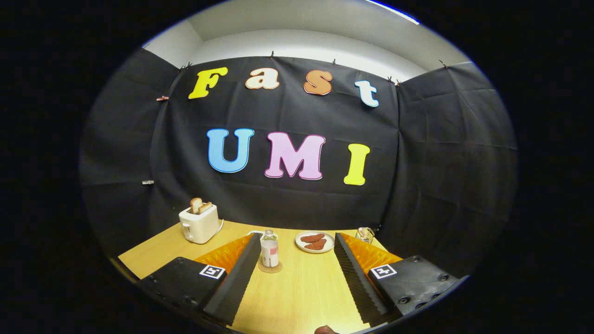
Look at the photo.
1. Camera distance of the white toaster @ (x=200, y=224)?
50.2 cm
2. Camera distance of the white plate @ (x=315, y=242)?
62.9 cm
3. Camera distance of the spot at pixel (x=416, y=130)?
81.2 cm
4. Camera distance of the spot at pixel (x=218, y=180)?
84.8 cm
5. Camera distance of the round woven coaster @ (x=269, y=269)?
41.9 cm
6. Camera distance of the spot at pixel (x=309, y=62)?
83.4 cm
